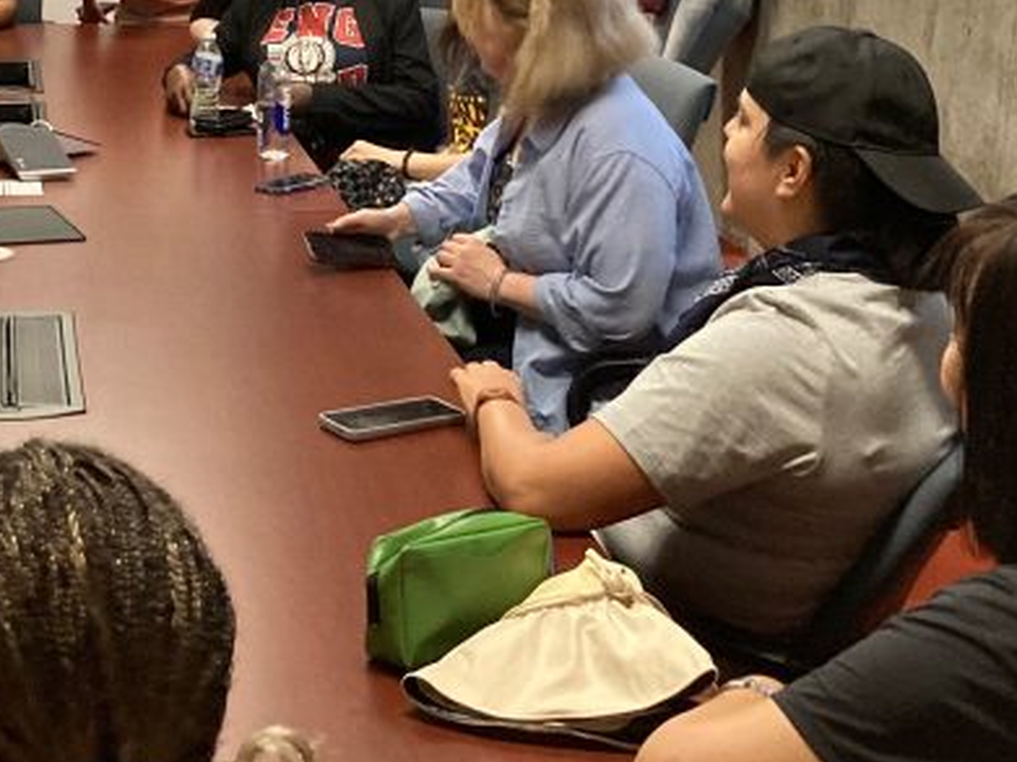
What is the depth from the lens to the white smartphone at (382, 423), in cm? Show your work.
Edges: (320, 430), (460, 408)
Physical span parallel to the image plane: about 16.7 cm
Apparent span = sqrt((460 - 320)^2 + (430 - 408)^2) = 142 px
Focal length: about 2040 px
Depth = focal length * physical span / apparent span = 2040 * 16.7 / 142 = 239.9 cm
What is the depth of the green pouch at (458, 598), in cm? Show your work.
Edges: (365, 620), (552, 533)
Physical span parallel to the image plane: about 17.9 cm
Apparent span = sqrt((552 - 365)^2 + (620 - 533)^2) = 206 px
Depth = focal length * physical span / apparent span = 2040 * 17.9 / 206 = 177.3 cm
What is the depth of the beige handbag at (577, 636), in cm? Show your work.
Edges: (429, 715), (635, 575)
Physical span parallel to the image plane: about 21.0 cm
Apparent span = sqrt((635 - 429)^2 + (715 - 575)^2) = 249 px
Depth = focal length * physical span / apparent span = 2040 * 21.0 / 249 = 172.0 cm
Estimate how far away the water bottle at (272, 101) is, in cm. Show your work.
Edges: (270, 49), (274, 168)
Physical span parallel to the image plane: about 24.8 cm
Apparent span = sqrt((274 - 270)^2 + (168 - 49)^2) = 119 px
Depth = focal length * physical span / apparent span = 2040 * 24.8 / 119 = 425.1 cm
